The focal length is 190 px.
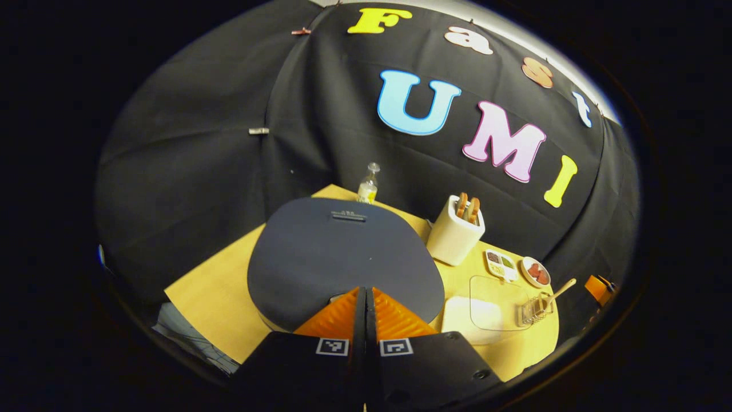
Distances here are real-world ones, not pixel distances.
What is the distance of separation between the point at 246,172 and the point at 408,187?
77.6cm

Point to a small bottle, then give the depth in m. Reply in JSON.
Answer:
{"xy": [368, 183], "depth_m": 0.612}

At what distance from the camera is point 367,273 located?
0.180m

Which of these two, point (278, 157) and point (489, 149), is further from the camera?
point (278, 157)

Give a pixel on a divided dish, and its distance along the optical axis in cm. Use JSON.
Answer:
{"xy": [500, 264], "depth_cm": 51.9}

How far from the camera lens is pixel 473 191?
677 mm

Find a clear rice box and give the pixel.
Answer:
(486,311)

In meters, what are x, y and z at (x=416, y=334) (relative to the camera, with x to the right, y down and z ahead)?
(0.028, 0.079, 0.076)

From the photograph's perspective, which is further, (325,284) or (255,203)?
(255,203)

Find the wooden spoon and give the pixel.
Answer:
[561,289]

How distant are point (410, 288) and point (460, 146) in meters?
0.673

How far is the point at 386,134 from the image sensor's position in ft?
2.251

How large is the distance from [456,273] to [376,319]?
48.7cm

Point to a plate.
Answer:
(537, 272)

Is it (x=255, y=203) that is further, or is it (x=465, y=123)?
(x=255, y=203)

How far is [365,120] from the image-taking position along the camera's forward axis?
68.2 centimetres

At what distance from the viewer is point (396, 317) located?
0.321ft

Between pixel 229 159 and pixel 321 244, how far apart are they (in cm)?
75.0

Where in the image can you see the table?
[212,292]

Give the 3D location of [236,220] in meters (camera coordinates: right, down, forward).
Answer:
(-0.660, 0.064, 0.761)

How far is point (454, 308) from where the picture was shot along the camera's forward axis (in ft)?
1.123

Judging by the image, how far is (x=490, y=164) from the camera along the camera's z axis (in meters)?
0.604

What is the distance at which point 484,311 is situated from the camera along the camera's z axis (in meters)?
0.334
